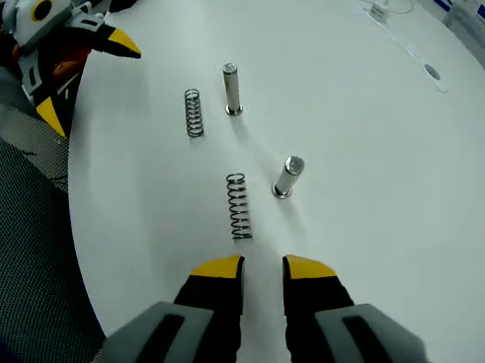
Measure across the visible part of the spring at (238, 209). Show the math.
Real span ~ 5.6 cm
Edge pixels: (234, 173), (242, 238)
Span in pixels = sqrt((242 - 234)**2 + (238 - 173)**2) = 65 px
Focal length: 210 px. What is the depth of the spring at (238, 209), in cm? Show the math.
Distance = focal length * real span / span in pixels = 210 * 5.6 / 65 = 18.1 cm
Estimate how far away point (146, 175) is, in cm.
17.4
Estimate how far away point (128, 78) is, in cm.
22.2
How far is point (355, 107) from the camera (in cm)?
22.1
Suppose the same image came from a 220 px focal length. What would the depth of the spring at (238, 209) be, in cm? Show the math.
Distance = focal length * real span / span in pixels = 220 * 5.6 / 65 = 19.0 cm
